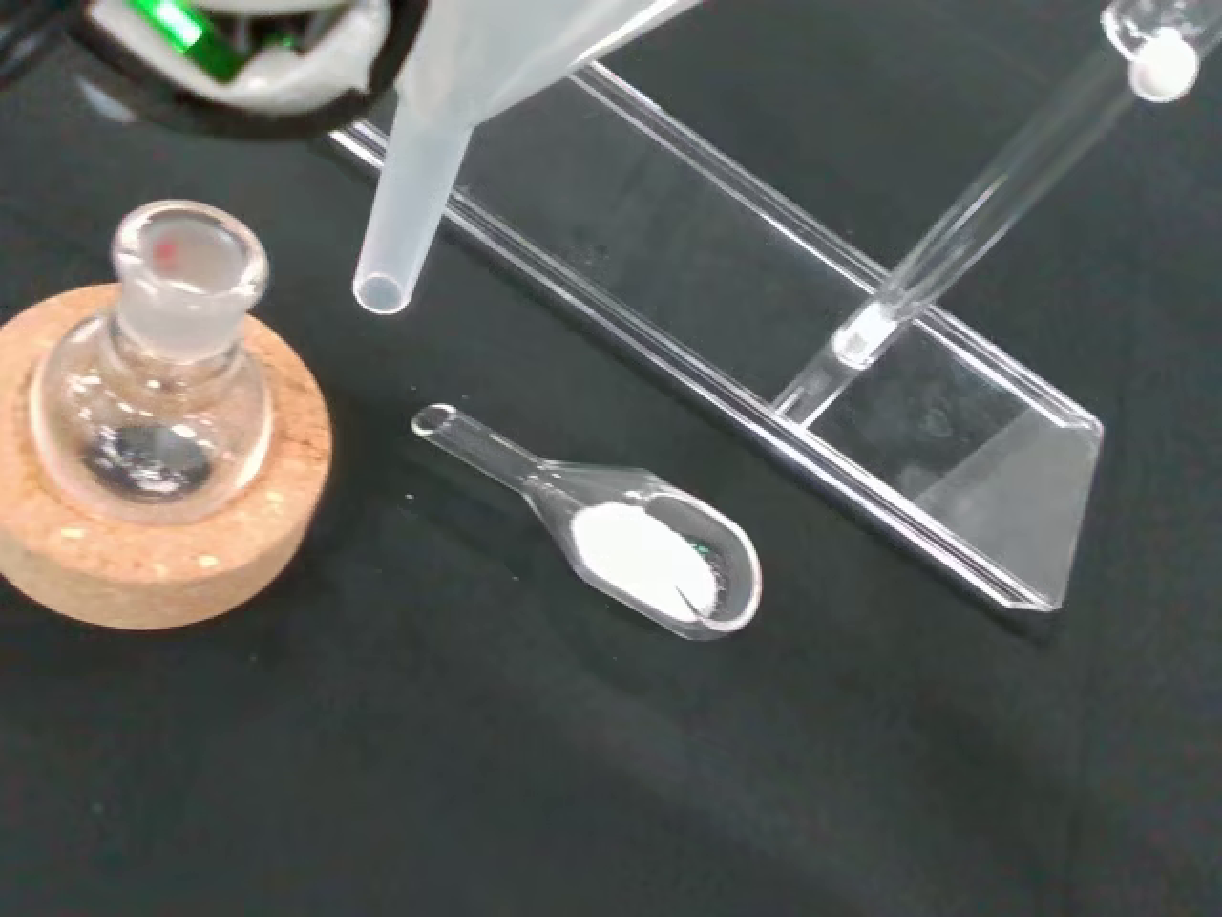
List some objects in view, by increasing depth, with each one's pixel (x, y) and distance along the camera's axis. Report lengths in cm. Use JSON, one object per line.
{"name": "round-bottom glass flask", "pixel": [153, 407], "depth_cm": 25.0}
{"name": "white powder", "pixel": [625, 547], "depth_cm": 32.2}
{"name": "glass weighing scoop", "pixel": [634, 537], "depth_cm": 32.2}
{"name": "clear acrylic stand", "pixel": [632, 224], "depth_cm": 40.2}

